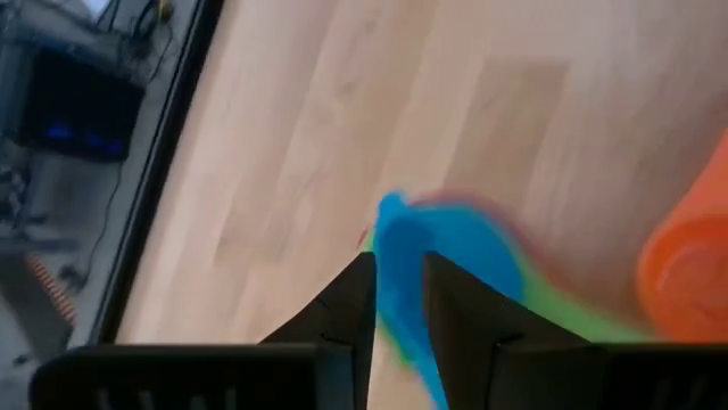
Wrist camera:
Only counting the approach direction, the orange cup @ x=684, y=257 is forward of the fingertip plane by 4.5 cm.
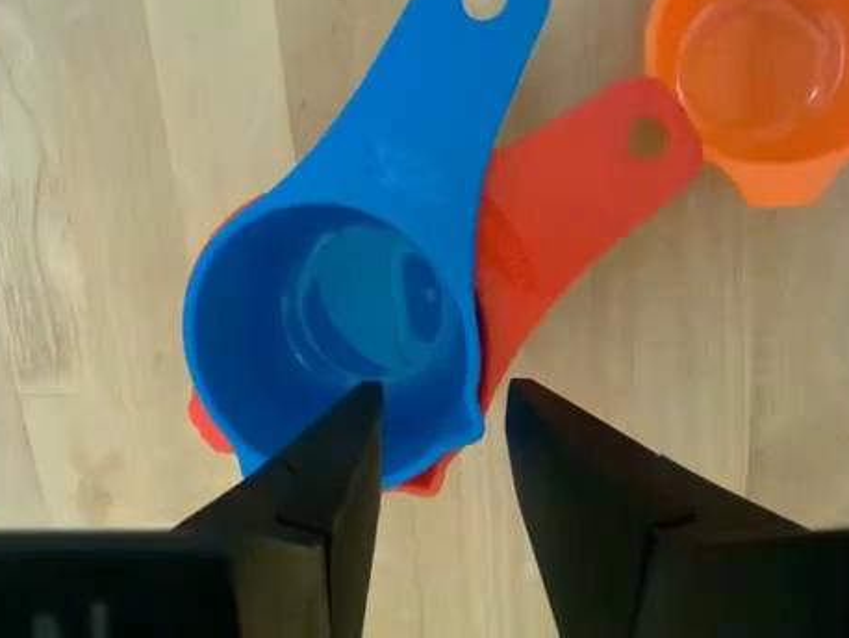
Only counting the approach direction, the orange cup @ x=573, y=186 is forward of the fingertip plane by 3.9 cm.
